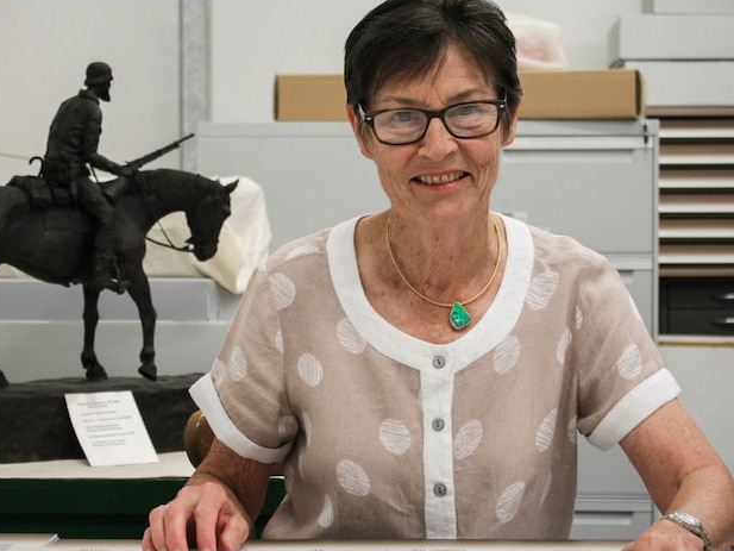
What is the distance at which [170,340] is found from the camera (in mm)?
2067

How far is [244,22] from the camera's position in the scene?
3897mm

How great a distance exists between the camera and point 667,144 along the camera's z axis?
3.50m

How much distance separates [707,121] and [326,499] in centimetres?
273

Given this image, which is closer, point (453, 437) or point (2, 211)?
point (453, 437)

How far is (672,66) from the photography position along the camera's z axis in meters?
3.49

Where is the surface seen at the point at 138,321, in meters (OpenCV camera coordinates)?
(-0.48, 0.10, 2.08)

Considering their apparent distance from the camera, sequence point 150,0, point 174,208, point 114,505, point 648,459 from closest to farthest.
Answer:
point 648,459
point 114,505
point 174,208
point 150,0

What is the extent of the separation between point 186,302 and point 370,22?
3.59ft

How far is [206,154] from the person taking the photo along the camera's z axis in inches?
115

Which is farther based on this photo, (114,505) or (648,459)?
(114,505)

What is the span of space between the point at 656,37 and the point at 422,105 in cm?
261

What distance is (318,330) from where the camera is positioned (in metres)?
1.24

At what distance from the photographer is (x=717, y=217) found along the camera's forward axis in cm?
350

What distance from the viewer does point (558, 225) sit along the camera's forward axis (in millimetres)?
2835

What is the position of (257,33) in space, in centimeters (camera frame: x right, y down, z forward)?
(-43, -94, 390)

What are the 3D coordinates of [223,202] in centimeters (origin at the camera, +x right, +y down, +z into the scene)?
(-29, -14, 199)

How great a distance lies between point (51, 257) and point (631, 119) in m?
1.70

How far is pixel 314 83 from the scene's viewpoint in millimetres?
2872

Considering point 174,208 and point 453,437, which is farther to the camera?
point 174,208

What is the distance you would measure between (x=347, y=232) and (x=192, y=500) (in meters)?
0.42

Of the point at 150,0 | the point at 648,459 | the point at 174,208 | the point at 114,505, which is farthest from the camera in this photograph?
the point at 150,0

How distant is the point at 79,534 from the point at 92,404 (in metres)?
0.28
